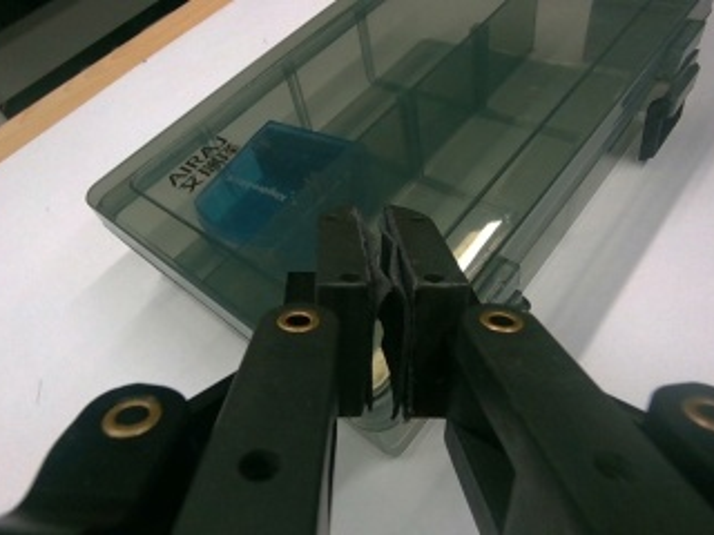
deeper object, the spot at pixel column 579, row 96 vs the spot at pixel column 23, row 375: The spot at pixel column 23, row 375.
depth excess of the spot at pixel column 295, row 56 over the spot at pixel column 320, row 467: 6.2 inches.
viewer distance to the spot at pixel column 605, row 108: 5.6 inches.
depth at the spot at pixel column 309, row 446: 2.1 inches.
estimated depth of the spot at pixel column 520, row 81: 8.9 inches.
